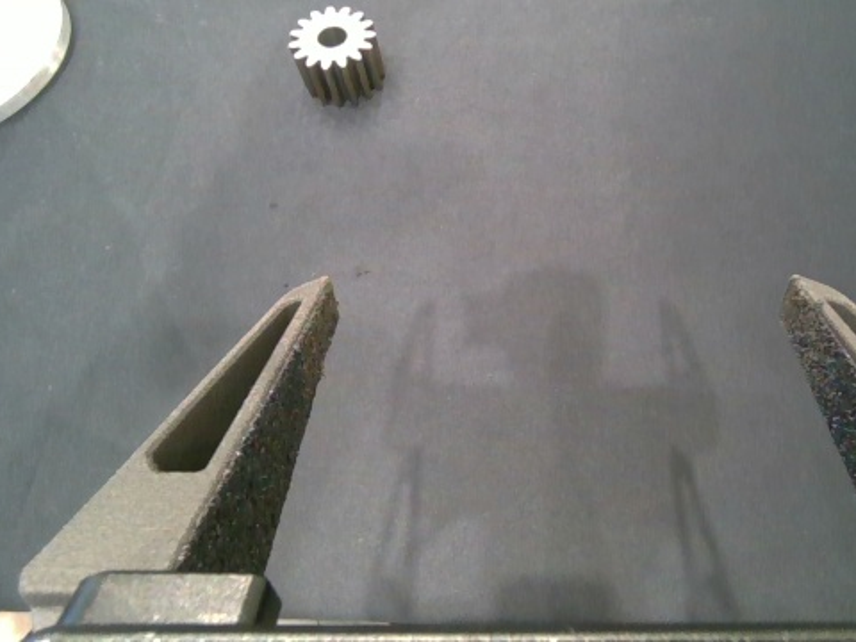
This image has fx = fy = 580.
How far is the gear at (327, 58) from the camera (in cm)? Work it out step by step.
Actual size ≈ 3.9 cm
Edges: (298, 66), (377, 46)
Apparent size = √((377 − 298)² + (66 − 46)²) = 81 px
Depth = focal length × actual size / apparent size = 580 × 3.9 / 81 = 27.9 cm
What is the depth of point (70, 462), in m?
0.23
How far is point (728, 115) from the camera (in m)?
0.29
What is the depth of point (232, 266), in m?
0.26
